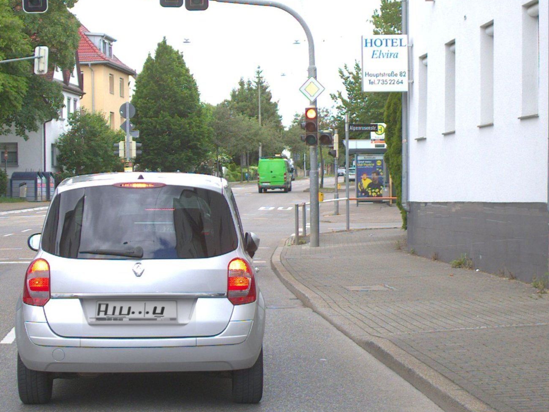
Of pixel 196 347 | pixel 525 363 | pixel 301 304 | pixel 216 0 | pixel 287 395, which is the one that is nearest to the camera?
pixel 196 347

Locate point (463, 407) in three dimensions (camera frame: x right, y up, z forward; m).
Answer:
(1.21, -1.28, 9.28)

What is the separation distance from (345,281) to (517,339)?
748cm

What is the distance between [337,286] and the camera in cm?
1916

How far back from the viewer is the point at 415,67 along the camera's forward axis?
25.7 metres

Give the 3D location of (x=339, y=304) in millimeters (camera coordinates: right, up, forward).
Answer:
(763, -1148, 17082)

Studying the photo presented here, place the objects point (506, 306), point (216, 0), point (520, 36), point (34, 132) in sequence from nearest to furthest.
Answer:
point (506, 306) → point (520, 36) → point (216, 0) → point (34, 132)

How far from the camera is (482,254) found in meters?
21.5

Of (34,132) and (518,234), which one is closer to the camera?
(518,234)

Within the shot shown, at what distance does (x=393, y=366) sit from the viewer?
1191 cm

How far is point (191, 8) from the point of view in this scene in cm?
3083

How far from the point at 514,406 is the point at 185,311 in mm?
2144

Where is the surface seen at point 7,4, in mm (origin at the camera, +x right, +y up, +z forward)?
(-13480, 10125, 72798)

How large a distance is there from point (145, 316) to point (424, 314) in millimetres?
6838

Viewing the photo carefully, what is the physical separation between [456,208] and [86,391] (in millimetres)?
14554

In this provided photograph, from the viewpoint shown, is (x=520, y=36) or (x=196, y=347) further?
(x=520, y=36)

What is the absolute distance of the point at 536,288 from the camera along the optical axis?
1806 centimetres

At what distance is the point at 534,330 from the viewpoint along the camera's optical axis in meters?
13.4

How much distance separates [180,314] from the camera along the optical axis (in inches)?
359

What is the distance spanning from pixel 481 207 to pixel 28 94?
184 ft

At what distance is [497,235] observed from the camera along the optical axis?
20.6m

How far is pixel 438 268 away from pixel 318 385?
1140 cm

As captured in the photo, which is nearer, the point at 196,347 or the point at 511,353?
the point at 196,347
